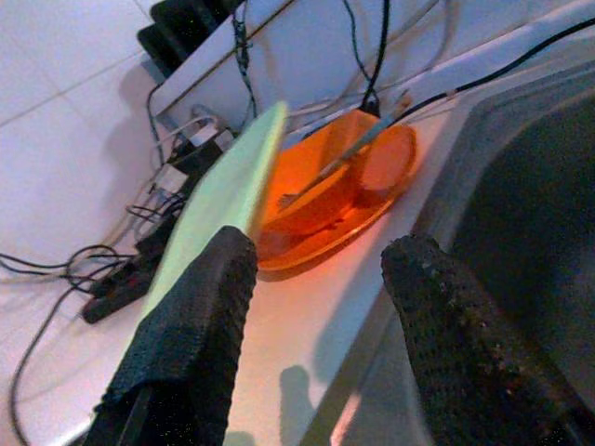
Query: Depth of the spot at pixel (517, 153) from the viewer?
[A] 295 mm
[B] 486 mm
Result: A
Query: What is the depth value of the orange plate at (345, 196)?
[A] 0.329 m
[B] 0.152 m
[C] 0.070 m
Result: A
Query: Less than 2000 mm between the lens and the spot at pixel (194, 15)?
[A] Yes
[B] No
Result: A
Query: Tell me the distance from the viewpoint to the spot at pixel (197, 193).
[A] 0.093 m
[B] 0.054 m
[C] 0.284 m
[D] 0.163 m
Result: C
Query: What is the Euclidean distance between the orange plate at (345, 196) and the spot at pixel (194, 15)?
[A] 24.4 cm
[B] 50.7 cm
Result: B
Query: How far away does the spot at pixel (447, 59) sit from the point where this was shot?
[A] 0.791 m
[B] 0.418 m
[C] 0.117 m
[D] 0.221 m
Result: B
